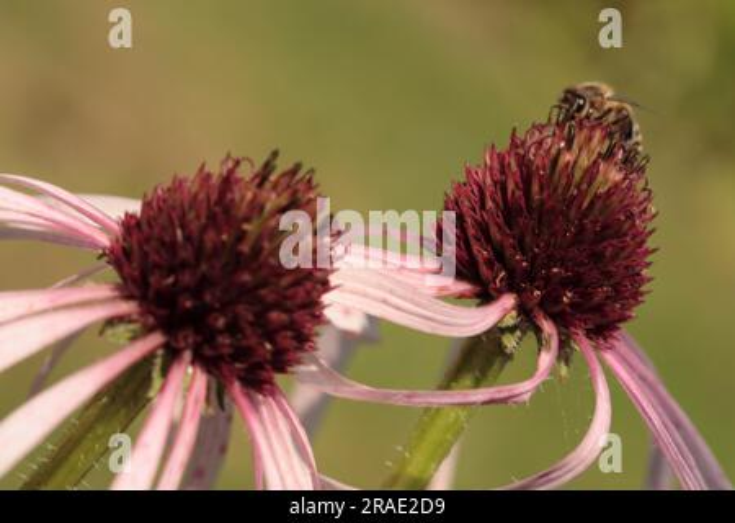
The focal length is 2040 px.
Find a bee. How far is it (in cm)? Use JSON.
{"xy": [600, 111], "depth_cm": 28.4}
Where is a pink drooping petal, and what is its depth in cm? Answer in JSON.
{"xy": [432, 397], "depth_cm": 21.2}
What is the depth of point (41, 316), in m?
0.205
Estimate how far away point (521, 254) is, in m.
0.248
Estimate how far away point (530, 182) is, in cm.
25.5
